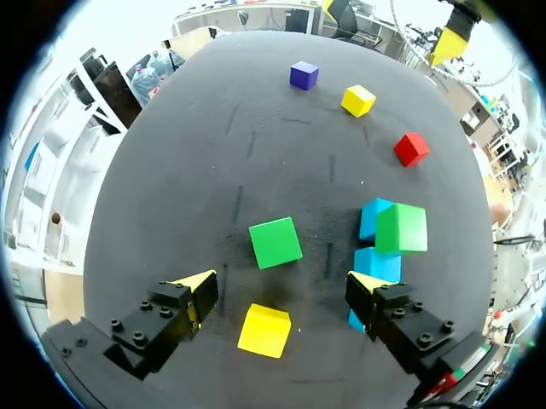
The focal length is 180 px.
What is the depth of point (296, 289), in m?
0.135
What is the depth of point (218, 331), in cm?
12.0
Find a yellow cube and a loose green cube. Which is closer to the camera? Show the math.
Yellow cube: at (264, 330), depth ≈ 9.7 cm
Loose green cube: at (275, 242), depth ≈ 11.8 cm
Comparison: 9.7 < 11.8
Closer: yellow cube
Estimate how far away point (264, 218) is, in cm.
15.3
